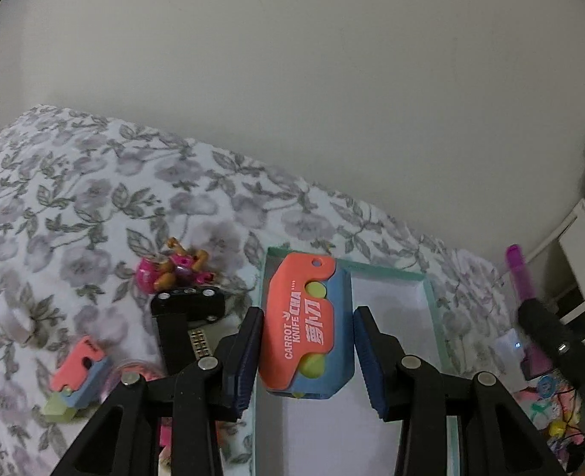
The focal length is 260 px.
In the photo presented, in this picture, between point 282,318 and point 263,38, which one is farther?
point 263,38

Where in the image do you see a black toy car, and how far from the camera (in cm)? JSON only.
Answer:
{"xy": [190, 303], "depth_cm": 22.2}

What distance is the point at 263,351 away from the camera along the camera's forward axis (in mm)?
102

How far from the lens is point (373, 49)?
0.965 ft

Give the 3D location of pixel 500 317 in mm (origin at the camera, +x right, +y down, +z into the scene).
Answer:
(404, 153, 375)

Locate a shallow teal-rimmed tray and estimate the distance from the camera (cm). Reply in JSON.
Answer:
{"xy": [432, 307], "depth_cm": 30.6}

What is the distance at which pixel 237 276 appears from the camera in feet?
0.931

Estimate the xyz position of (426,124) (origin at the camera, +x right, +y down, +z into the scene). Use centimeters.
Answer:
(20.8, -18.2, 34.9)

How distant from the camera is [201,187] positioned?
35.3 cm

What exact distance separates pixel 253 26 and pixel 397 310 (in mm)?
458

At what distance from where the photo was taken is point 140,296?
0.234m

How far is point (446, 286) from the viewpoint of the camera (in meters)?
0.375

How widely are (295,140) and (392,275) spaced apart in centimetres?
25.9

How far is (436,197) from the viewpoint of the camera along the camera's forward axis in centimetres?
42.4

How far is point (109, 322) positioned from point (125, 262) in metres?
0.072

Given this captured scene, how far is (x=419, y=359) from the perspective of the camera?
75 mm

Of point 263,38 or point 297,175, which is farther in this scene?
point 297,175

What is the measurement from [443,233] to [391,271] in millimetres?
233

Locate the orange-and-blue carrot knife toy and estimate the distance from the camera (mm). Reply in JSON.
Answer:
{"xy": [303, 329], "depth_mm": 105}

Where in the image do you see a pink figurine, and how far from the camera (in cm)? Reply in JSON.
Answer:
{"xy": [170, 271], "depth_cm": 23.5}
